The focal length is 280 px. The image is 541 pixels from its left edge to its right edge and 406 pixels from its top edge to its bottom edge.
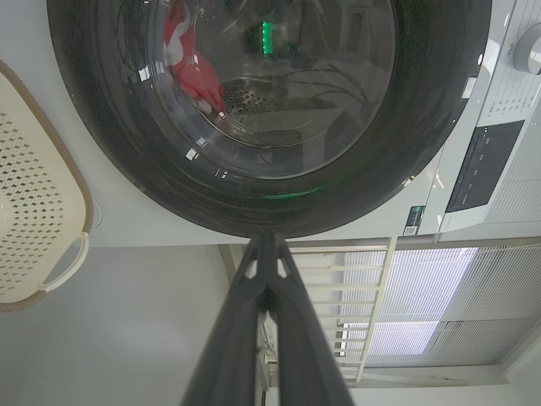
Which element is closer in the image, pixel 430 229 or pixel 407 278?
pixel 430 229

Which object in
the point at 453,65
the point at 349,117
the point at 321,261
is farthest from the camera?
the point at 321,261

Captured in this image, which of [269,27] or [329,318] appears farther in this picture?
[329,318]

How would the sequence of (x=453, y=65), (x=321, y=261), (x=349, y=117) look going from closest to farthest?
(x=453, y=65) < (x=349, y=117) < (x=321, y=261)

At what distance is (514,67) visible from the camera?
32.4 centimetres

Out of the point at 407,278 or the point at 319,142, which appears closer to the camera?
the point at 319,142

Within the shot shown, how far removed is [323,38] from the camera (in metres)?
0.342

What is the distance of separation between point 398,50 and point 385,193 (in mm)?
180

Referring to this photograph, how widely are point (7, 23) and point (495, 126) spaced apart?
0.648m

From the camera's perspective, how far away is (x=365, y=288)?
1.753 meters

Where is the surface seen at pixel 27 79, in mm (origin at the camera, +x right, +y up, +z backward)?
(-326, 166, -342)

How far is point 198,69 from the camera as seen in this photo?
396mm

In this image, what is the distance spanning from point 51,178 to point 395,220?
1.848ft

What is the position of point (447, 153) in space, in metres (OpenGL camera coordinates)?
(0.255, 0.071, -0.390)

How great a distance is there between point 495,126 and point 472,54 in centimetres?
14.6

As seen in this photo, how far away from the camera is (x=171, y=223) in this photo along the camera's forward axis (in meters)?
0.490

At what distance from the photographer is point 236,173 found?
40.9 centimetres

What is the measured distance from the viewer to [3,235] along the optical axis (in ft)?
1.349

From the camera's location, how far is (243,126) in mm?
435

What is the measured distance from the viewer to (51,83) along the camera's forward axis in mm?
346

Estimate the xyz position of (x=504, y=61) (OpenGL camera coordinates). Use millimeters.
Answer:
(285, 172, -318)

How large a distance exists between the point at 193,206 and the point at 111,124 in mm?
153

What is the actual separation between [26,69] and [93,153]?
0.135 metres
